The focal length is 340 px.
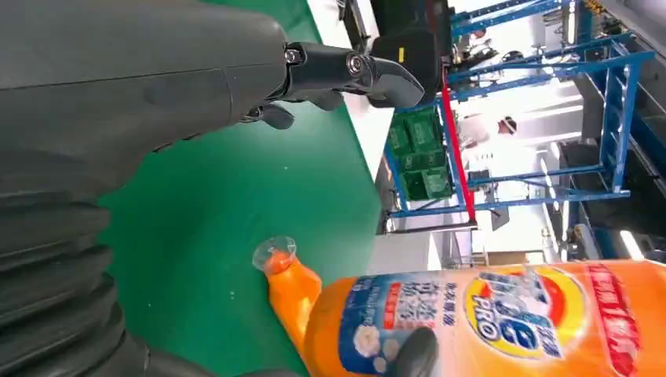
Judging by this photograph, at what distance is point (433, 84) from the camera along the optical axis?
0.954 m

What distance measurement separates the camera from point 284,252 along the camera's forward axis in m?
0.487

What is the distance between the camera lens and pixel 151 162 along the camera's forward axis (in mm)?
352

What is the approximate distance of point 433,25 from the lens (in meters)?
1.604

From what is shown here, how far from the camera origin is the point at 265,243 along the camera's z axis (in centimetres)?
49.4

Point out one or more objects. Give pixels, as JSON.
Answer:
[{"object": "held bottle", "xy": [487, 321]}]

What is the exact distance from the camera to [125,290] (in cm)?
30.4

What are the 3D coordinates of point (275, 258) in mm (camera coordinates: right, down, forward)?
(-90, 95, 476)

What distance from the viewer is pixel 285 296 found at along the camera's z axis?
0.466 metres

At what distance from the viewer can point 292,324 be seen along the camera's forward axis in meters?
0.463

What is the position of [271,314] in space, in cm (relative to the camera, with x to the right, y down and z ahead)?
(-9.7, 17.9, 48.3)
